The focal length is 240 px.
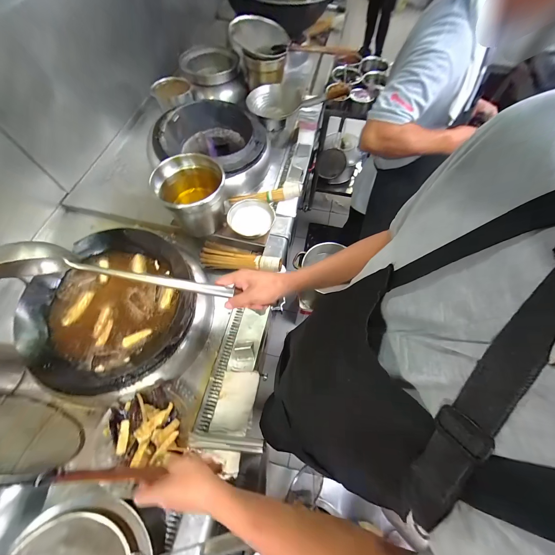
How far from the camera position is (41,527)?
1.564 feet

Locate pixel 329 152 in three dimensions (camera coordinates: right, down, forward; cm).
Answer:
(31.3, -75.2, 145.1)

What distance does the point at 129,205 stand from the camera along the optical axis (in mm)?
1147

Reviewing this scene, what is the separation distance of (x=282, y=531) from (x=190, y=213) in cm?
76.1

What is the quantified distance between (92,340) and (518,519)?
2.617 ft

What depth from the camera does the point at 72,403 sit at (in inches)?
26.35

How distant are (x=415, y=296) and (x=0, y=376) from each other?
1.091 metres

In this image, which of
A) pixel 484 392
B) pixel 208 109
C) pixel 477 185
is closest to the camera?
pixel 484 392

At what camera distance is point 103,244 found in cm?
72.9

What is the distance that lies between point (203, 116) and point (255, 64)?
0.416 metres

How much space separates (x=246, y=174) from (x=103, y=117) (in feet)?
2.165

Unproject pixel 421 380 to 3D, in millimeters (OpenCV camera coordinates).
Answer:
(113, 80, 189)

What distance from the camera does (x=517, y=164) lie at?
0.646 ft

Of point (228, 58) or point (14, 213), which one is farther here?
point (228, 58)

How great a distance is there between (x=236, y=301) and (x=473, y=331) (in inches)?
14.21

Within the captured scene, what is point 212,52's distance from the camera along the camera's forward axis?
126.5 cm

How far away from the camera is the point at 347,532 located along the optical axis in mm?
326

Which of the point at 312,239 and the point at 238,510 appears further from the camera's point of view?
the point at 312,239

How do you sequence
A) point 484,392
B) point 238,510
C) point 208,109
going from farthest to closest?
point 208,109 → point 238,510 → point 484,392

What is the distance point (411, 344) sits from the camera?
206 mm

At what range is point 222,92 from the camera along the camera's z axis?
136.6cm

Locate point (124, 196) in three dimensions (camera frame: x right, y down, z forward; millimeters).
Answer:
(-716, -377, 1125)

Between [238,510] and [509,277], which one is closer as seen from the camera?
[509,277]
